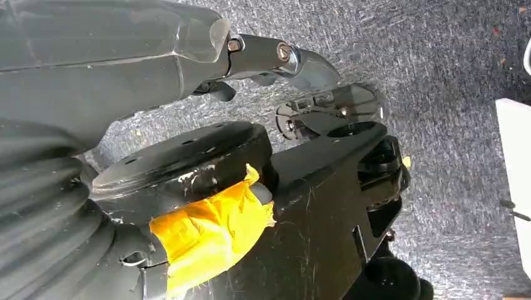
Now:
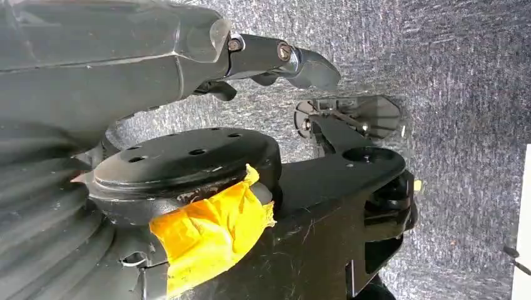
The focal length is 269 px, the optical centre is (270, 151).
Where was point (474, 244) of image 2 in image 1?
[472, 205]
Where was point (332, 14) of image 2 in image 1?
[291, 18]
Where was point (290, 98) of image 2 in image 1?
[269, 105]
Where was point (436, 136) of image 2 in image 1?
[413, 111]
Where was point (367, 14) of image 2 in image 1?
[324, 12]
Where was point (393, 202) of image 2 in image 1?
[383, 165]
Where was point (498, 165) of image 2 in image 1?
[475, 125]
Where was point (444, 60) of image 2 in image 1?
[402, 40]
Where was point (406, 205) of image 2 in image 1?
[397, 166]
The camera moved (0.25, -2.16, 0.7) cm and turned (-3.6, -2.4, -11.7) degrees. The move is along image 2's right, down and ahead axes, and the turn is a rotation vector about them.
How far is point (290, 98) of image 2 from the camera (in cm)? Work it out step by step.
Same point in image 1: (269, 105)
Lens distortion: small
With the camera's turn undone = (269, 105) rotated by (3.6, 2.4, 11.7) degrees = (291, 89)
Disparity in y = 89 - 98 = -9 px, too small to triangulate
Depth by eye ≈ 61.5 cm
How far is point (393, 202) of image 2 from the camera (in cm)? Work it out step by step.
Same point in image 1: (383, 165)
Lens distortion: small
With the camera's turn undone = (383, 165) rotated by (3.6, 2.4, 11.7) degrees = (392, 172)
Disparity in y = 172 - 202 = -30 px
Pixels from centre = 172 - 151 = 21 px
Depth = (focal length × move down - pixels from centre × move ahead) / disparity = (269 × (-2.16) - 21 × 0.7) / (-30) = (-581.04 - 14.7) / (-30) = -595.74 / (-30) = 19.9 cm
